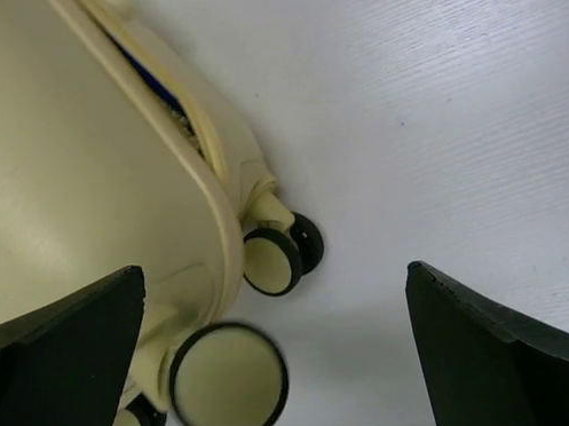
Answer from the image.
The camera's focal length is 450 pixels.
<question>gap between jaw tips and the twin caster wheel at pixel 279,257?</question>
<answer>18.3 cm</answer>
